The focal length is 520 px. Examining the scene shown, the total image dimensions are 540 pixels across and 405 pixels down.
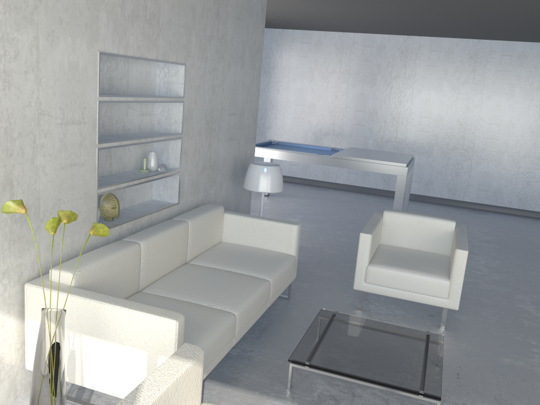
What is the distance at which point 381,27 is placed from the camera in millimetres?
7098

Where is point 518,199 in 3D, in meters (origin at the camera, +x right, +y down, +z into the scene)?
(3.70, -0.04, 7.69)

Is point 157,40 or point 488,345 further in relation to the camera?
point 488,345

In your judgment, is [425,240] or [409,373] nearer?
[409,373]

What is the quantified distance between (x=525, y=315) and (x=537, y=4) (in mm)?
2765

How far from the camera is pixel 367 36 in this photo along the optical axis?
7.99 m

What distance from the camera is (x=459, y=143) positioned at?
782cm

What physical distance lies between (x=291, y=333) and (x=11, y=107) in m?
2.14

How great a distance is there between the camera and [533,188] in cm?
760

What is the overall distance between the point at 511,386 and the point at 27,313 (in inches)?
104

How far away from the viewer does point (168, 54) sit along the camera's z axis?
10.9 ft

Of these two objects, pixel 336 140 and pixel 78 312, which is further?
pixel 336 140

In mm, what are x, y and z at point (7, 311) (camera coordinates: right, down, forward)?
(-1194, 494, 2379)

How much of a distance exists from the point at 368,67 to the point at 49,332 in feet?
23.0

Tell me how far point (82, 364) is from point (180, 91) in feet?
6.42

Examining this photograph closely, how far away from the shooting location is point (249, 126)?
4859mm

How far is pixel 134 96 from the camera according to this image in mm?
3040

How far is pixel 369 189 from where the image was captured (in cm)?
840

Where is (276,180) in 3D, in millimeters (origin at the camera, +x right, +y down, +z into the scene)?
(54, -183, 4320)

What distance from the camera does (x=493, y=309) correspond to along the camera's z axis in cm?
412

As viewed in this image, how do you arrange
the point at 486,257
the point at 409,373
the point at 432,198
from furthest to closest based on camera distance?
1. the point at 432,198
2. the point at 486,257
3. the point at 409,373

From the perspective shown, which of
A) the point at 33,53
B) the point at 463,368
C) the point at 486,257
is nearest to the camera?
the point at 33,53

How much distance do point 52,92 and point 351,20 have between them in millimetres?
5074
